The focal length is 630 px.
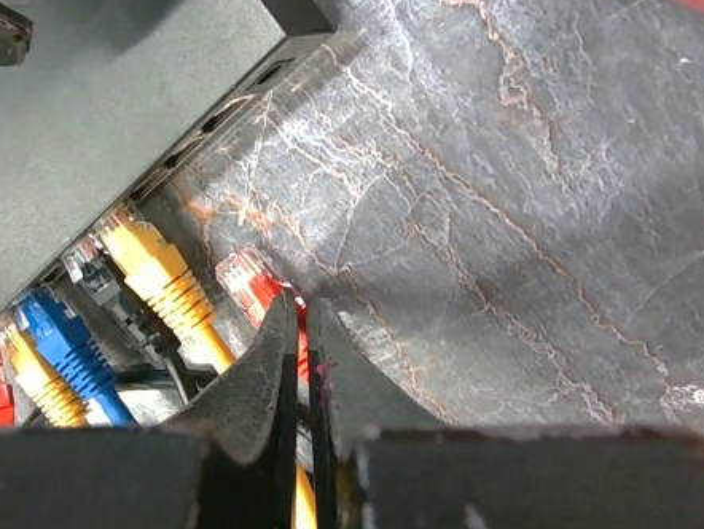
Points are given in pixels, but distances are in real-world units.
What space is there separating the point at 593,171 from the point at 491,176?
20 millimetres

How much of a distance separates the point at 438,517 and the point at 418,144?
0.366 ft

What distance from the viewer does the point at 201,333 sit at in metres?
0.159

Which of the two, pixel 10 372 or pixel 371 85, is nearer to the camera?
pixel 371 85

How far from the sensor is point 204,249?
16.5cm

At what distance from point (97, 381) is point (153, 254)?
0.047 meters

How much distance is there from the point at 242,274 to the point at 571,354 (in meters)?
0.079

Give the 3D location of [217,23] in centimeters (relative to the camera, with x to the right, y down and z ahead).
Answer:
(-2.6, -4.6, 11.4)

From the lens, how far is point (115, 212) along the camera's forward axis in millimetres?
149

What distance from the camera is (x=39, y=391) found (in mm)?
178

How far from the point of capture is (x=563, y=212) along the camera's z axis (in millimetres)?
132

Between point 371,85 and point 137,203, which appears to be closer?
point 371,85

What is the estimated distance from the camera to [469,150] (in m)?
0.133

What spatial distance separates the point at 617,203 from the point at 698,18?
3.6cm

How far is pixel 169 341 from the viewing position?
166mm

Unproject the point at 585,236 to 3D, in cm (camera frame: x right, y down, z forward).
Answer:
(4.8, -0.6, 13.2)

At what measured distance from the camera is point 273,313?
0.133 metres

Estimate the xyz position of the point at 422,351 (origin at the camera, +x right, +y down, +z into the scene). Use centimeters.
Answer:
(1.7, 2.1, 15.5)

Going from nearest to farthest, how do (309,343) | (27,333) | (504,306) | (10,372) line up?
1. (309,343)
2. (504,306)
3. (27,333)
4. (10,372)

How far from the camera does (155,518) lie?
0.103 ft

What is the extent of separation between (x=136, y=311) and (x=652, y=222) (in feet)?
0.408

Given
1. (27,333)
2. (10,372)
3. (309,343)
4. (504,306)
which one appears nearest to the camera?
(309,343)

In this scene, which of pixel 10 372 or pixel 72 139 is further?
pixel 10 372
